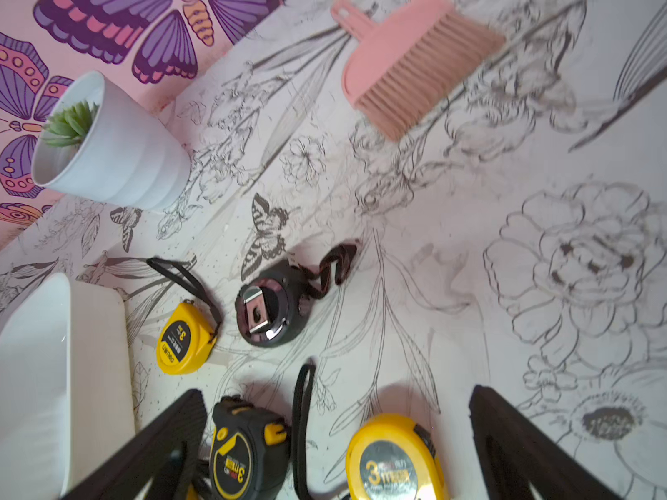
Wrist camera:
The depth gap between the point at (383, 253) and the farther point at (65, 225) is 0.275 m.
The vector from the point at (600, 58) to the black-and-yellow tape measure at (247, 454) has a length of 0.368 m.
The camera sees the black-and-yellow tape measure at (247, 454) at a depth of 0.205 m.
Between the point at (187, 375) and the point at (387, 248), the one more in the foreground is the point at (387, 248).
The Euclidean distance from the point at (495, 228) to the point at (383, 253) measures 0.084 m.
